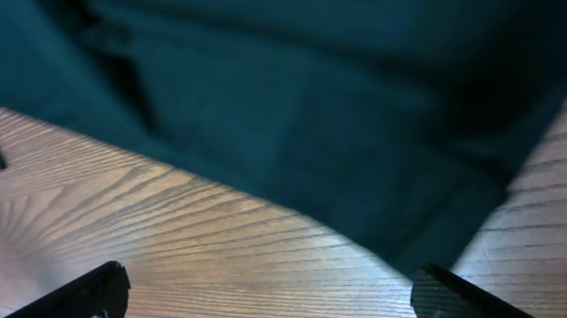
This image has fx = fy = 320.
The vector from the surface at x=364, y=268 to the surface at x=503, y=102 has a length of 11.4 cm.
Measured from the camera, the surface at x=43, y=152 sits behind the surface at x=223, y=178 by 6.8 cm.
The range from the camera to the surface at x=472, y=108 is 13.2 cm.
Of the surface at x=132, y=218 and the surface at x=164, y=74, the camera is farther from the surface at x=132, y=218.
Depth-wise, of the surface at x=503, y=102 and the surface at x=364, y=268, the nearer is the surface at x=503, y=102.
